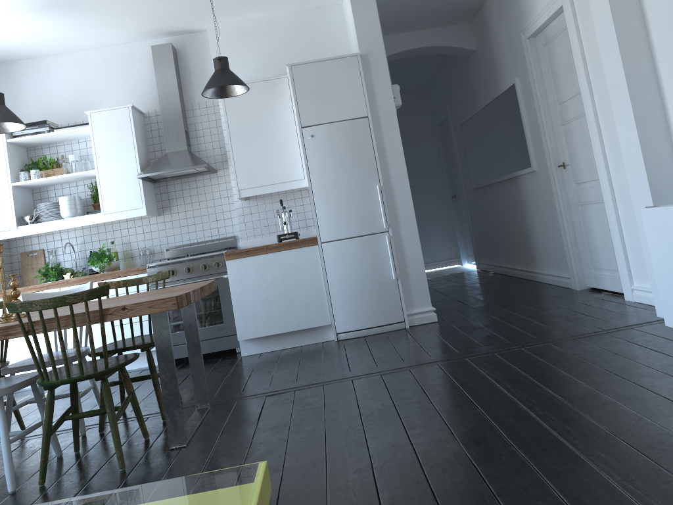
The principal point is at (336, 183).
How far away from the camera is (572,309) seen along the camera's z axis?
4.41 meters

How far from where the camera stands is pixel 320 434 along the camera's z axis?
8.52 ft

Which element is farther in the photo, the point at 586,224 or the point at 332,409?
the point at 586,224

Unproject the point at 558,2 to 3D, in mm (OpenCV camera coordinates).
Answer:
(1787, -1450, 4650)

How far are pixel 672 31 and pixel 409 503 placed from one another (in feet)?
9.88

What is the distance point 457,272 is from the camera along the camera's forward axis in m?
8.80

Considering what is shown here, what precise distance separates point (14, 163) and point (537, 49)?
4986 millimetres

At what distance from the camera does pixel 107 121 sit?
211 inches

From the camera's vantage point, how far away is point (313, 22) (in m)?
5.74

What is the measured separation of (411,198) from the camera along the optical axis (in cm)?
497

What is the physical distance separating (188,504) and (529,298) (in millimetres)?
4852

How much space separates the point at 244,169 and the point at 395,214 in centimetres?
141

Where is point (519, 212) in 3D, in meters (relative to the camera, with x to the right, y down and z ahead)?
(2.04, 0.33, 6.44)

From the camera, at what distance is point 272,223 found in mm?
5543

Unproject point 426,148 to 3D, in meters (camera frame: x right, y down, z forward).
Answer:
(1.54, -0.59, 9.90)

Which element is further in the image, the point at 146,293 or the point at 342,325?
the point at 342,325

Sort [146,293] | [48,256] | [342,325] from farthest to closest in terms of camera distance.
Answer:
[48,256] > [342,325] > [146,293]

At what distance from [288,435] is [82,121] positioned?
4.20 metres

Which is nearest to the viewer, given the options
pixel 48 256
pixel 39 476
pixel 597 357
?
pixel 39 476

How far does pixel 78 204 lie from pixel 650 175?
15.7 ft

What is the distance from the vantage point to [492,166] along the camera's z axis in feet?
23.1

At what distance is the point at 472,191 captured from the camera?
8.16 m

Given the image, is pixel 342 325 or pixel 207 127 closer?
pixel 342 325
